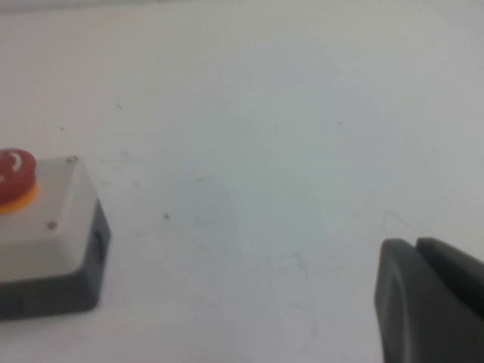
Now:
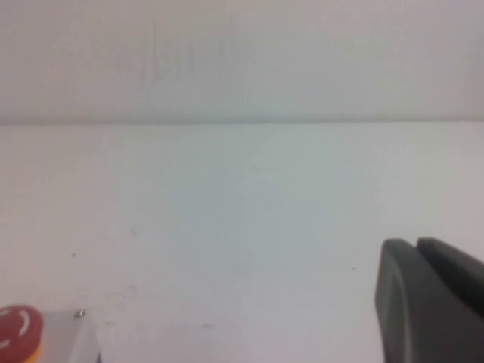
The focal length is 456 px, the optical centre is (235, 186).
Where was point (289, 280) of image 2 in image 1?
[279, 137]
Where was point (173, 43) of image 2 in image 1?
out of view
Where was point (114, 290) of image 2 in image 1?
[108, 155]
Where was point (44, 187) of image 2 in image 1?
[28, 69]
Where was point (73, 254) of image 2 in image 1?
[64, 127]
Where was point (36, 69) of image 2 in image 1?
out of view
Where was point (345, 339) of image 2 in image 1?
[333, 182]
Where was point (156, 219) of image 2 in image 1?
[145, 92]
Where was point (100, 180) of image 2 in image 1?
[85, 59]
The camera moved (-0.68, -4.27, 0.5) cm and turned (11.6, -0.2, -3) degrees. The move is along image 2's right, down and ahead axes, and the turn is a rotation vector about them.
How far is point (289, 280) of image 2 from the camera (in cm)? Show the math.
Match in image 1: (279, 137)
Lens distortion: small
Corrected for the turn = (279, 137) rotated by (-11.6, 0.2, 3) degrees = (281, 232)
Shift in y = 232 - 280 = -48 px
Pixels from centre = 232 - 186 = 46 px
Depth = (focal length * move down - pixels from centre * move ahead) / shift = (456 * (-4.27) - 46 * 0.5) / (-48) = (-1947.12 - 23) / (-48) = -1970.12 / (-48) = 41.0 cm
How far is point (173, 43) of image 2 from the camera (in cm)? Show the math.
Match in image 1: out of view, so can't triangulate
Depth: about 69.8 cm
